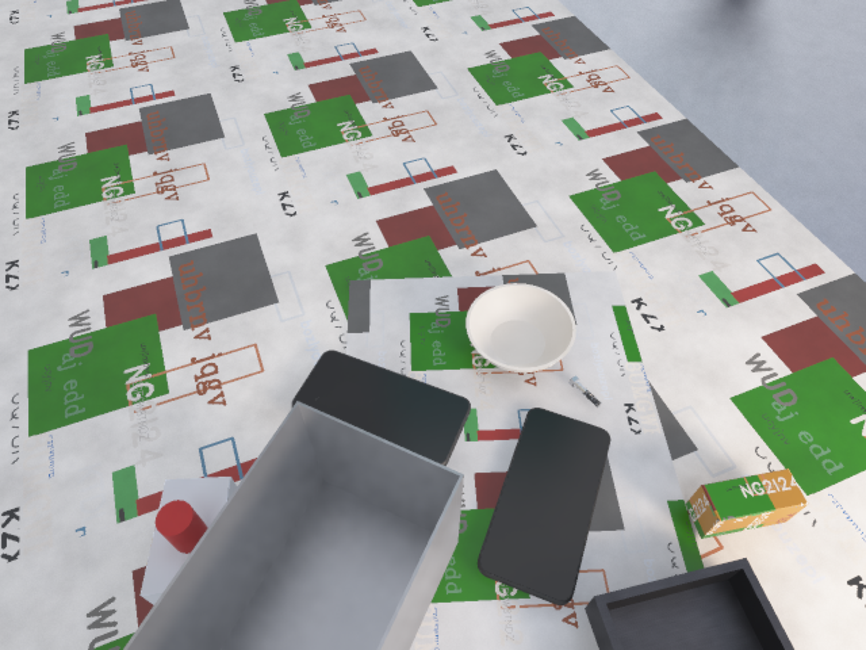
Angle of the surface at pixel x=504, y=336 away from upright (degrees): 90
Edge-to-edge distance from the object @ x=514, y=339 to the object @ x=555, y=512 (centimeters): 3.1
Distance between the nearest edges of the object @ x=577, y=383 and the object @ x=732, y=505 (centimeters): 10.3
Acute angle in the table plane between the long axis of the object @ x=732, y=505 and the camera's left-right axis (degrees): 11
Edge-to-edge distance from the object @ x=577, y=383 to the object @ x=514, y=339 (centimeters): 2.0
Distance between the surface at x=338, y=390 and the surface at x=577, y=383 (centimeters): 21.3
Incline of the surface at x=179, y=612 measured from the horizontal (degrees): 90
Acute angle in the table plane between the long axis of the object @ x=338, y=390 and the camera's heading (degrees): 67
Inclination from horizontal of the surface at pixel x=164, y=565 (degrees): 0
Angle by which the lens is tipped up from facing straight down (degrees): 37
